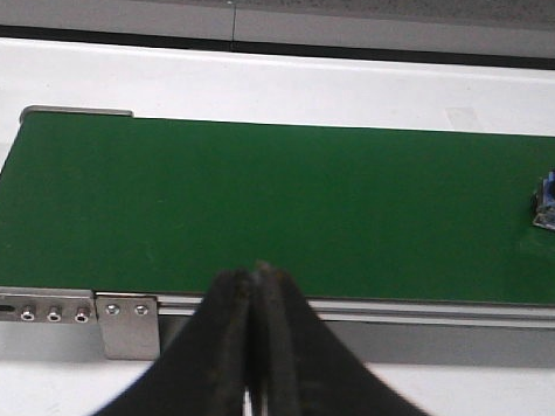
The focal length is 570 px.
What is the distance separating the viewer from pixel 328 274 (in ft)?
1.104

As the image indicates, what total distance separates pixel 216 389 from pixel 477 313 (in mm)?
293

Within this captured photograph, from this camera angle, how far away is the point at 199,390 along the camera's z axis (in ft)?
0.239

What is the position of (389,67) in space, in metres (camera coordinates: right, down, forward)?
(0.119, -0.150, 0.611)

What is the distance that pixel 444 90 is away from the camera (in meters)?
0.593

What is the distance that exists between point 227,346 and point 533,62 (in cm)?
64.1

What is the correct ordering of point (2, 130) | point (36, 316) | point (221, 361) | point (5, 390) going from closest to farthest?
point (221, 361)
point (36, 316)
point (5, 390)
point (2, 130)

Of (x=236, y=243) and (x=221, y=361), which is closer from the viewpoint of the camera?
(x=221, y=361)

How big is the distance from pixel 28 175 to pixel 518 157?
340mm

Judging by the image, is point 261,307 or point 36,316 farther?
point 36,316

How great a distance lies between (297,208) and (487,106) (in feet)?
1.005

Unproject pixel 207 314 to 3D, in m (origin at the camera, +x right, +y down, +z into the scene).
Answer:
(-0.011, 0.017, 0.094)

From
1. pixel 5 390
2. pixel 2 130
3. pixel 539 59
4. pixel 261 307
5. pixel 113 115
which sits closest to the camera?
pixel 261 307

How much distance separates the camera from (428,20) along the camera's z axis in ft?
1.915

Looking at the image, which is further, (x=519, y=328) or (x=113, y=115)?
(x=113, y=115)

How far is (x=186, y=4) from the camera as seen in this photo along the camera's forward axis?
558mm

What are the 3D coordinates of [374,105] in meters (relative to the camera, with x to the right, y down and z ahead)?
(0.095, -0.101, 0.565)

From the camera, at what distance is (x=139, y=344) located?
1.147 feet

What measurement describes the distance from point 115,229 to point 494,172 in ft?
0.858

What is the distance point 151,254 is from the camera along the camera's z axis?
1.091 feet

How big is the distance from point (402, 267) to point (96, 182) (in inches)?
7.79

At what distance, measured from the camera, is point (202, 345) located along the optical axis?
84mm

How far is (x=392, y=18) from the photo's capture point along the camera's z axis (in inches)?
22.84
